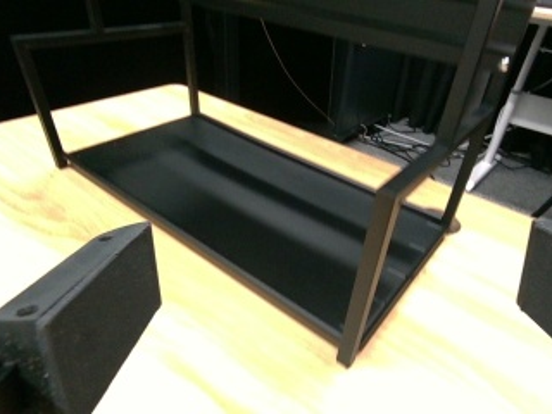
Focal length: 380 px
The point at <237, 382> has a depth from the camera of 21 cm.
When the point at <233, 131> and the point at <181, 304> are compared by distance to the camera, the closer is the point at <181, 304>.
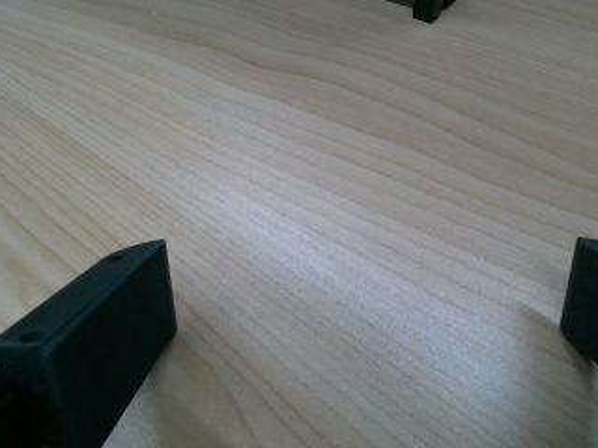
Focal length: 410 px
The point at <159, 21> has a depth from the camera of 22 cm.
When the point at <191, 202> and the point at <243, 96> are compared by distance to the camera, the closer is the point at <191, 202>.
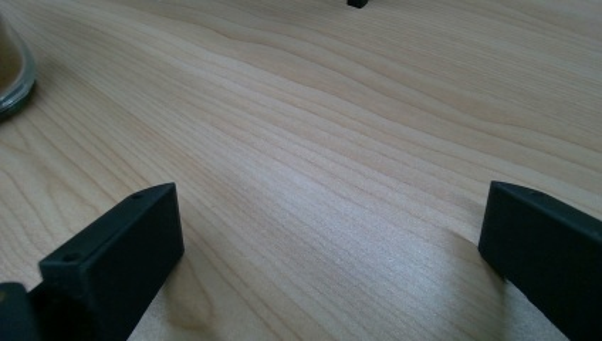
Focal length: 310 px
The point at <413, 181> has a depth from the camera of 13 cm.
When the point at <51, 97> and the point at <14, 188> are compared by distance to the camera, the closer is the point at <14, 188>.
